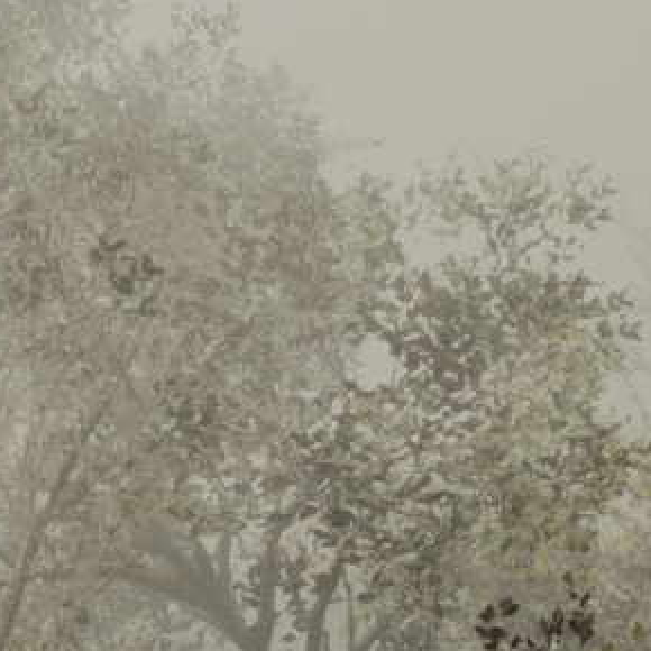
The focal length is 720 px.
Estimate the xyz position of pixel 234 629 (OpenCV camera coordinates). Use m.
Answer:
(-1.23, 3.85, 9.24)

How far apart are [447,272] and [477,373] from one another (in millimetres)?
1145

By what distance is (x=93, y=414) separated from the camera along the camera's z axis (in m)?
6.34

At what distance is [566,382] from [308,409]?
2.66 metres

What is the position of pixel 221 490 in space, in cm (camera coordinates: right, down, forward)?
(-105, 156, 683)

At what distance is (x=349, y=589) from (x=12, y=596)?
5853 mm

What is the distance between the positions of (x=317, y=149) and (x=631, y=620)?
9.38 meters

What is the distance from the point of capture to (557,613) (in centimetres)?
560

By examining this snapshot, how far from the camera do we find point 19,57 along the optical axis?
6475 millimetres

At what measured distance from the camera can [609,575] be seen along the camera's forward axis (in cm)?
1318

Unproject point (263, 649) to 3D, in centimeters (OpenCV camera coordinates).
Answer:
(-85, 402, 909)

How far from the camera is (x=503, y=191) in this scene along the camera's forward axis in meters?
8.23

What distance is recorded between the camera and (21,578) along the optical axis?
4.91 metres

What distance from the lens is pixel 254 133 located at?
35.7 feet

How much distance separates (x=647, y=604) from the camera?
43.6 feet
